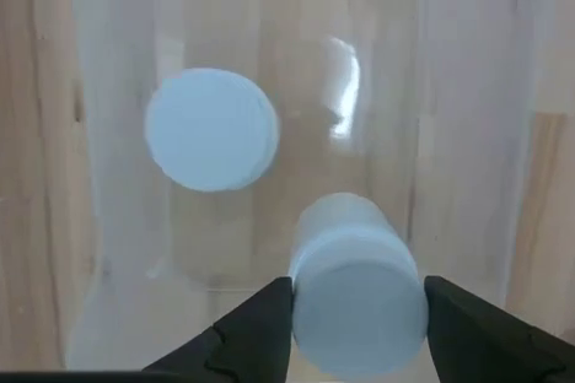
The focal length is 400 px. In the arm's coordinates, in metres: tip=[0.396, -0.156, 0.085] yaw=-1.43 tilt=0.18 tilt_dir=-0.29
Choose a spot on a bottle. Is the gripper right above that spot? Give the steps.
Bottle: pixel (354, 295)
Spot straight below the gripper: (359, 291)
Gap right in the picture ≈ -0.003 m
Gap up in the picture ≈ 0.001 m
Picture right, in the arm's axes = (cos(yaw), sin(yaw)) = (cos(-1.43), sin(-1.43)) = (0.140, -0.990)
Picture up, in the arm's axes = (-sin(yaw), cos(yaw)) = (0.990, 0.140)
Move = gap right * picture right + gap up * picture up = -0.003 * (0.140, -0.990) + 0.001 * (0.990, 0.140) = (0.001, 0.003) m
Target = tip + move = (0.396, -0.156) + (0.001, 0.003) = (0.397, -0.153) m
Length of the move = sqrt(0.001^2 + 0.003^2) = 0.003 m
Lined up (within 0.02 m)? 0.003 < 0.02, so yes
